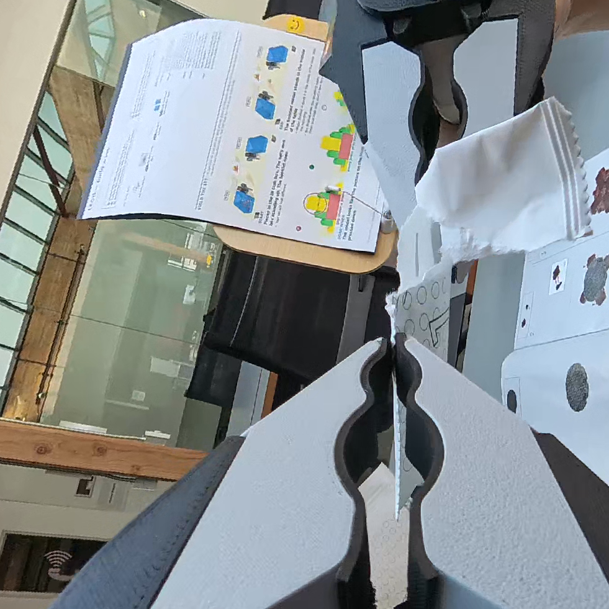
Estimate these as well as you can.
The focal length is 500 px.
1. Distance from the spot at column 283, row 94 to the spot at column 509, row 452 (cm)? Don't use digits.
Seventy-one centimetres.
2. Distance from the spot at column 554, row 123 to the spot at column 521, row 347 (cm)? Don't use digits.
Forty-three centimetres.
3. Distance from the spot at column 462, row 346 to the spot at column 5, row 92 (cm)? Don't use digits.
Four hundred sixty centimetres.
